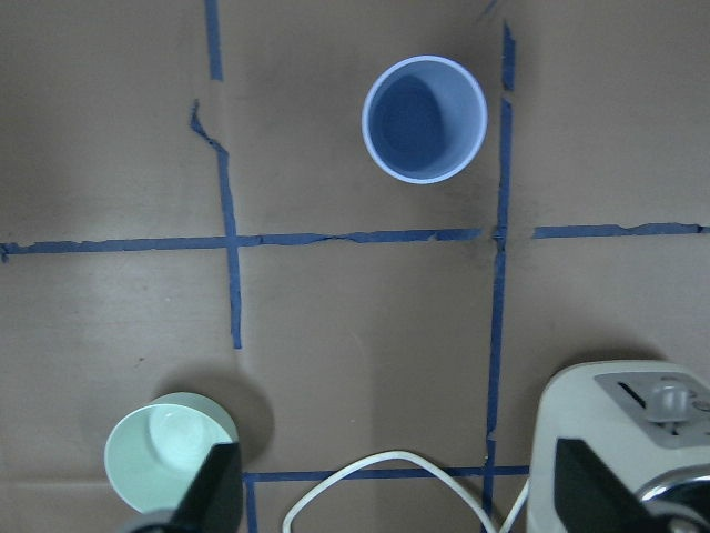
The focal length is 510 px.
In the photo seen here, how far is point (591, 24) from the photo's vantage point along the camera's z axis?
1.329ft

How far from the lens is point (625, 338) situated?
47.2cm

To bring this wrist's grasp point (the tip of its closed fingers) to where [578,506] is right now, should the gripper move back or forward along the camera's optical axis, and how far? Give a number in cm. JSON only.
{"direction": "back", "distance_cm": 2.9}

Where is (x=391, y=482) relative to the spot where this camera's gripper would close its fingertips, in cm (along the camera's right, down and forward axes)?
(1.8, 15.8, 34.9)

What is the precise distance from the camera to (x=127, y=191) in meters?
0.438

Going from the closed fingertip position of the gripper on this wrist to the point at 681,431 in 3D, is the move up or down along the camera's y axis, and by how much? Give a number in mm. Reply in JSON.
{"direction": "down", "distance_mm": 53}

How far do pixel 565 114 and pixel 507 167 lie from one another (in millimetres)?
62

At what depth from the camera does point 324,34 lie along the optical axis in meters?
0.408

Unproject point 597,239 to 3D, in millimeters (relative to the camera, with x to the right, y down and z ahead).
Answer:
(206, -21, 448)

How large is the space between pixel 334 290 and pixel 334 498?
217 mm

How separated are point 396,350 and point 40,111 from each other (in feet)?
1.201

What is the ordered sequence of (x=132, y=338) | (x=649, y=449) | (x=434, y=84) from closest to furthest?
(x=649, y=449) < (x=434, y=84) < (x=132, y=338)

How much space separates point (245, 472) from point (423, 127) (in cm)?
36.9

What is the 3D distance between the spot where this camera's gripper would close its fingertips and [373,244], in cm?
30.0

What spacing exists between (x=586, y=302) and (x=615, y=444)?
0.461 ft

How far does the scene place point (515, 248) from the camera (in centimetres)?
45.1

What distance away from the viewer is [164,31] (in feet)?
1.335

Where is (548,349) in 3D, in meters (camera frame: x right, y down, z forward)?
(0.173, 0.080, 0.474)

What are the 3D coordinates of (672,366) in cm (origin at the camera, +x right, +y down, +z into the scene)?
(28.0, 9.4, 46.0)

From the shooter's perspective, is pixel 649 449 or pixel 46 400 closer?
pixel 649 449

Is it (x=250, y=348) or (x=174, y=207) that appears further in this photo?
(x=250, y=348)

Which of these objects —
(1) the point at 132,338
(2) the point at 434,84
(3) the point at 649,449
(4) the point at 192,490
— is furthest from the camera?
(1) the point at 132,338

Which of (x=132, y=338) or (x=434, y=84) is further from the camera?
(x=132, y=338)

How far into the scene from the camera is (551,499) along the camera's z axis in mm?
484

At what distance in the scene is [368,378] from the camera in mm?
481

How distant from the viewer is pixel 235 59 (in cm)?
41.2

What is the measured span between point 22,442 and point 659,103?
25.95 inches
